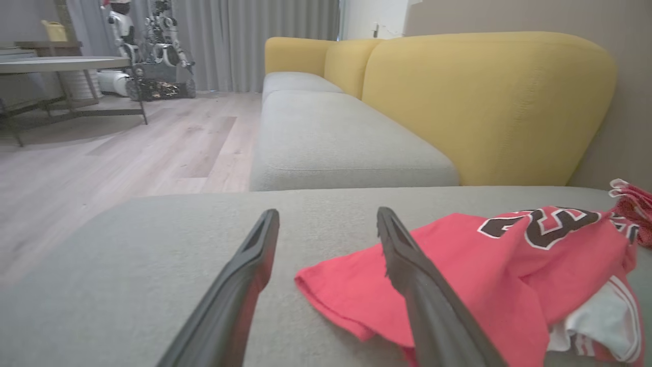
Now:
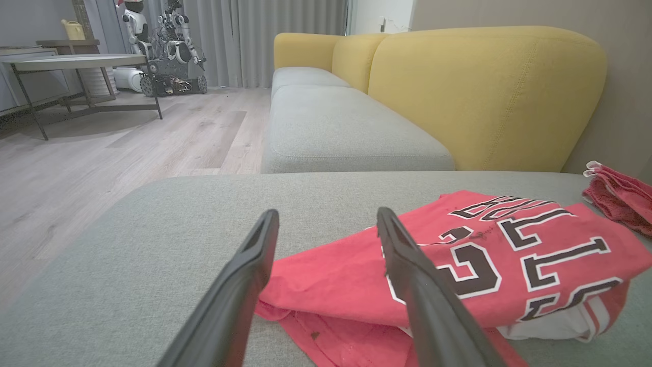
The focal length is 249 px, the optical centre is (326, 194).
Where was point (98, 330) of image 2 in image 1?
out of view
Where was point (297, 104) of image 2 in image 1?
[289, 110]
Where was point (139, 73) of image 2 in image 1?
[125, 77]
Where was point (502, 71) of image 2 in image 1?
[509, 79]
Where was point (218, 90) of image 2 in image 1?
[207, 95]
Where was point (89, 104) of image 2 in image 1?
[70, 108]
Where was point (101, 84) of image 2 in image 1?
[84, 87]
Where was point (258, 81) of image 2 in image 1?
[249, 85]
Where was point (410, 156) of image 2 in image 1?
[412, 168]
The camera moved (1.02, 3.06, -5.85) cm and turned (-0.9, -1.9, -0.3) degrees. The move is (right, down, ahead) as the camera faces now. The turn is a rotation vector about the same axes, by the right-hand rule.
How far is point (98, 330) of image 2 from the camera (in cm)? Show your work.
Same point in image 1: out of view, so can't triangulate
Depth ≈ 20.4 cm
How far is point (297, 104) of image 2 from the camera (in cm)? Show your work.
Same point in image 1: (289, 110)
Lens distortion: small
Corrected for the turn = (289, 110) rotated by (0.9, 1.9, 0.3) degrees = (298, 106)
Shift in y = 106 - 104 = 2 px, too small to triangulate
Depth ≈ 101.9 cm
